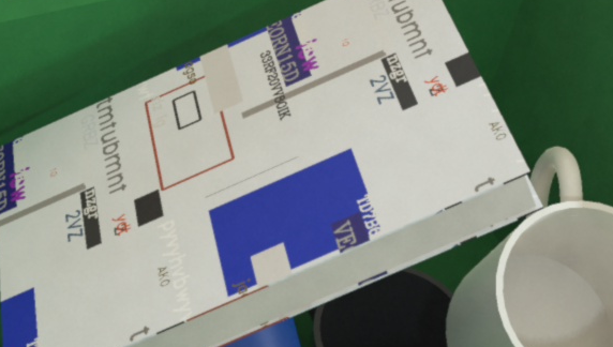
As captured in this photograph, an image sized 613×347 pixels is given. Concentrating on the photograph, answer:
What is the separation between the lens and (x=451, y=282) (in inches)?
28.63

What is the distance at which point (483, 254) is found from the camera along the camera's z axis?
0.74m

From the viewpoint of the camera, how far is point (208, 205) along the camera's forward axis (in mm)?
465

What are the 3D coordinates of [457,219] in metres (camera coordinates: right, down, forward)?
(0.051, 0.015, 0.430)

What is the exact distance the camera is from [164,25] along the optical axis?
55.6 centimetres

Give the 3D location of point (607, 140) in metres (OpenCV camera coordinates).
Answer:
(0.147, -0.016, 0.617)

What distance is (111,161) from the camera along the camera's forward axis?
50.1 centimetres

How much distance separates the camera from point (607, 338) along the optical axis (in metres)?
0.61

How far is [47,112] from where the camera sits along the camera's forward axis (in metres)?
0.57

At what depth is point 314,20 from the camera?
513mm

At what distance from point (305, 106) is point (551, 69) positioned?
21.0 centimetres

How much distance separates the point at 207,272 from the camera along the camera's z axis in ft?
1.45

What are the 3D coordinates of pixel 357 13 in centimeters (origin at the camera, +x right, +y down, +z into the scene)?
(2.0, -6.4, 50.6)
